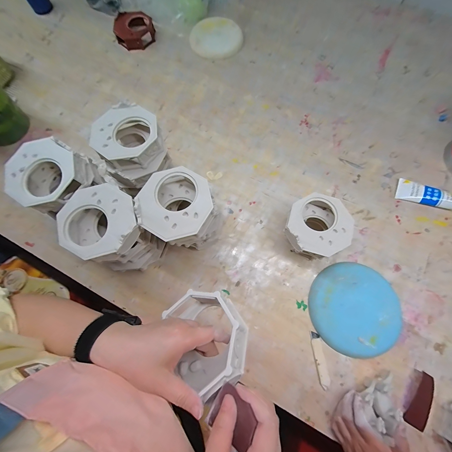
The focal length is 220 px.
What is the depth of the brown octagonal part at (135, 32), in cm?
66.4
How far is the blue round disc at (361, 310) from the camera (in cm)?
45.2
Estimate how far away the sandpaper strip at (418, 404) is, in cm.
40.8
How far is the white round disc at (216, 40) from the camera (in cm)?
66.5
